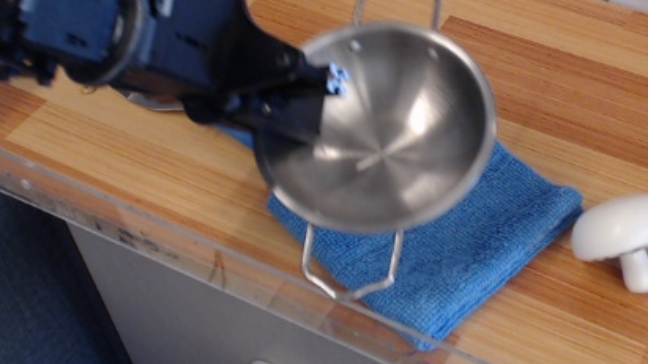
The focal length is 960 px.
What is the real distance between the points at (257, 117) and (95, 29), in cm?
7.3
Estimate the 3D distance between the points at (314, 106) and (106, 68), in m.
0.10
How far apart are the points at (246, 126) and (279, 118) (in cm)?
3.1
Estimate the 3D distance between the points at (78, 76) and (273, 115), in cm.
7.1
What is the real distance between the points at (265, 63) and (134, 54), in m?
0.05
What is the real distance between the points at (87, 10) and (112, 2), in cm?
1.0
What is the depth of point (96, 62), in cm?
31.4
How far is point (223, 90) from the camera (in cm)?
35.1
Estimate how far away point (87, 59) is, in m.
0.31
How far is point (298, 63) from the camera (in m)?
0.33
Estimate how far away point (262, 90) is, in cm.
35.9
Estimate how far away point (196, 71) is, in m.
0.34
